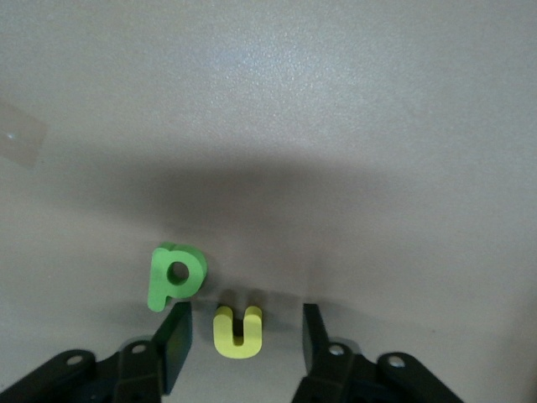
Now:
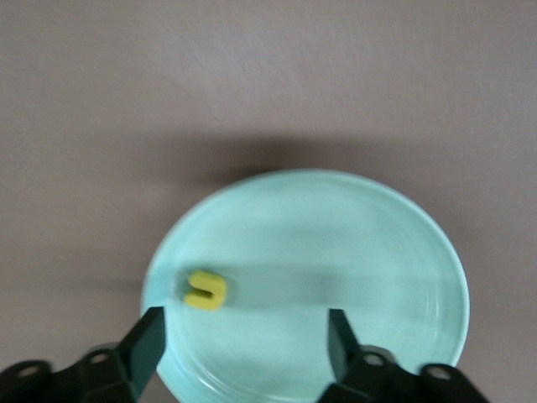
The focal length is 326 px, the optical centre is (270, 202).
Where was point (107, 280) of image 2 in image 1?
[492, 328]
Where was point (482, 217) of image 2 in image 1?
out of view
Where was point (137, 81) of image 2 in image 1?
out of view
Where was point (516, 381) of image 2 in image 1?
out of view
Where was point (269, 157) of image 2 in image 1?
out of view
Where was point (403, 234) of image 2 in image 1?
out of view
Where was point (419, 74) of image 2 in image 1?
out of view
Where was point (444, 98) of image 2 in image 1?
out of view
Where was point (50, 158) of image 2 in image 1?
[501, 154]
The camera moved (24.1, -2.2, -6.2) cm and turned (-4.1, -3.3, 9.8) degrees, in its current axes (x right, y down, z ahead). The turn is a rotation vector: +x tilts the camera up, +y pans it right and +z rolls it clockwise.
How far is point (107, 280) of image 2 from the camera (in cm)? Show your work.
Same point in image 1: (492, 328)
Lens distortion: small
With the camera's turn undone = (492, 328) rotated by (4.1, 3.3, -9.8) degrees = (532, 265)
Shift in x = 532 - 107 = 425 px
Pixels from centre = 532 - 270 = 262 px
Depth = (focal length * move right - pixels from centre * move ahead) / shift = (326 * 24.1 - 262 * (-6.2)) / 425 = (7856.6 - (-1624.4)) / 425 = 9481 / 425 = 22.3 cm
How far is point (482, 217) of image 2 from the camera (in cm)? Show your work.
Same point in image 1: out of view, so can't triangulate
Depth ~ 20.3 cm
